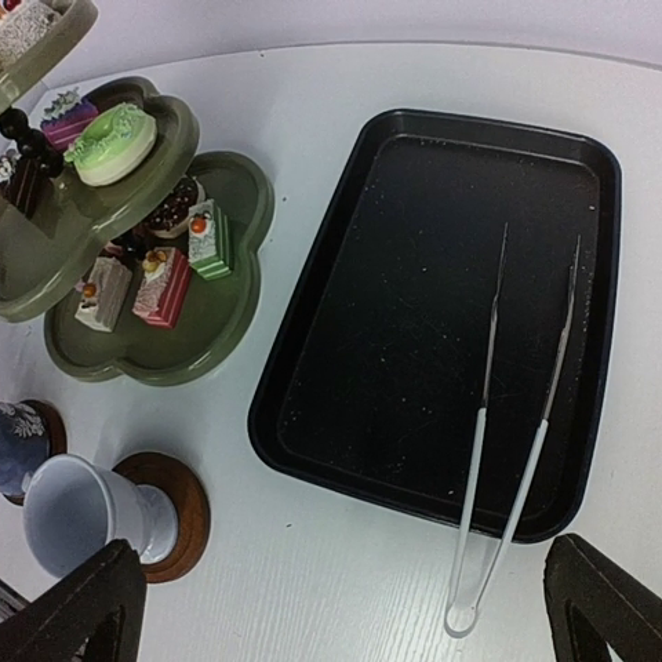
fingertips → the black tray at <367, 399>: 25.7 cm.
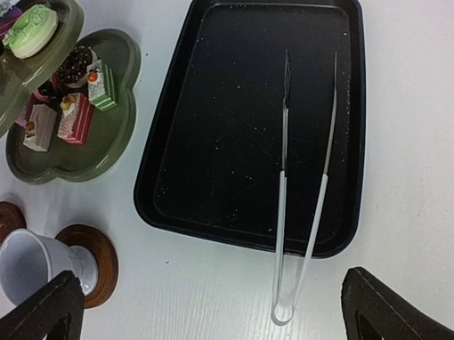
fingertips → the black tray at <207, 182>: 24.9 cm.
